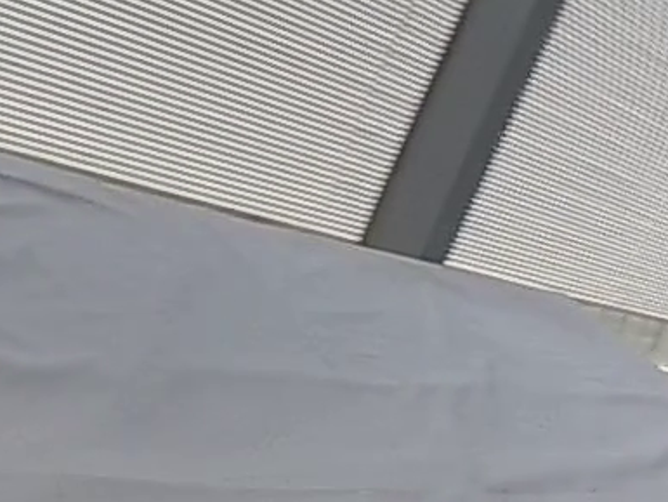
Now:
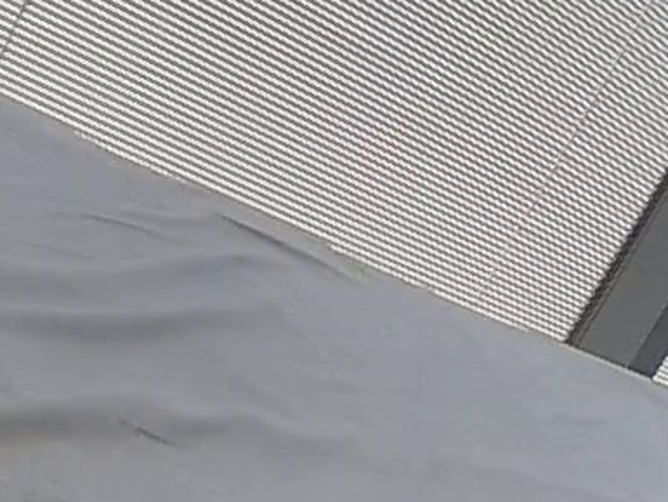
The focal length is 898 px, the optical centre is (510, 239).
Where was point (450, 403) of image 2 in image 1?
[209, 313]
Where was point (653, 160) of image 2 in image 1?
[423, 50]
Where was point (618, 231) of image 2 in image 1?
[398, 123]
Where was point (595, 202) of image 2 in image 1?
[371, 98]
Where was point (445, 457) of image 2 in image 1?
[193, 364]
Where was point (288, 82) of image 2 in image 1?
[43, 24]
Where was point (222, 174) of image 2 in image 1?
out of view
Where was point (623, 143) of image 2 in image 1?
[390, 37]
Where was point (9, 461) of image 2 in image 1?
out of view
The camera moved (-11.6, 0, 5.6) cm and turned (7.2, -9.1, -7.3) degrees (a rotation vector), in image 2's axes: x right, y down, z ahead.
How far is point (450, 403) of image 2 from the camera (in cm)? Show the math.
In image 1: (209, 313)
Lens distortion: too large to triangulate
Depth ≈ 83.1 cm
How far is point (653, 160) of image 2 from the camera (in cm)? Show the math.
In image 1: (423, 50)
Lens distortion: small
Corrected for the turn = (423, 50) rotated by (-7.2, 9.1, 7.3) degrees = (583, 165)
Parallax in x = 583 − 653 = -70 px
Pixels from centre = 583 − 510 = 73 px
Depth = (focal length × move right − pixels from centre × move ahead) ÷ parallax = (898 × (-11.6) − 73 × 5.6) ÷ (-70) = (-10416.8 − 408.8) ÷ (-70) = -10825.6 ÷ (-70) = 154.7 cm
